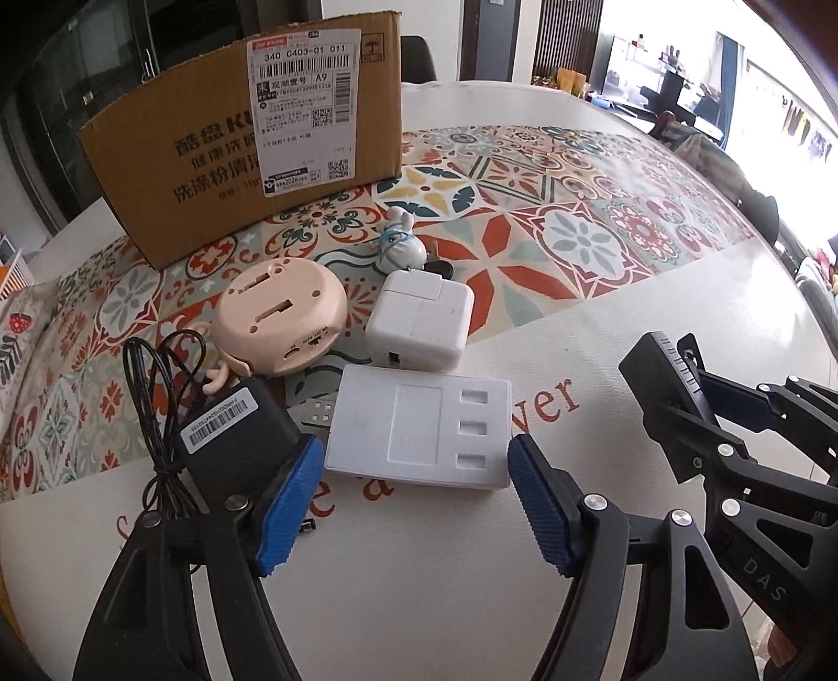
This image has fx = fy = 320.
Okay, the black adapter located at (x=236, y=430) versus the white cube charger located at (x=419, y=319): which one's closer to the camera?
black adapter
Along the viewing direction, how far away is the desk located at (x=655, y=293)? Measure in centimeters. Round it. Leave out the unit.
19
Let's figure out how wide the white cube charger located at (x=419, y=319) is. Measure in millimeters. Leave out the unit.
44
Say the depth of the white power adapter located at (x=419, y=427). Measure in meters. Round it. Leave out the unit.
0.13
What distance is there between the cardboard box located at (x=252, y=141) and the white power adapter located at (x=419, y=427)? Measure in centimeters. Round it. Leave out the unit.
21
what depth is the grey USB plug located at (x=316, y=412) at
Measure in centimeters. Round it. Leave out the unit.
15
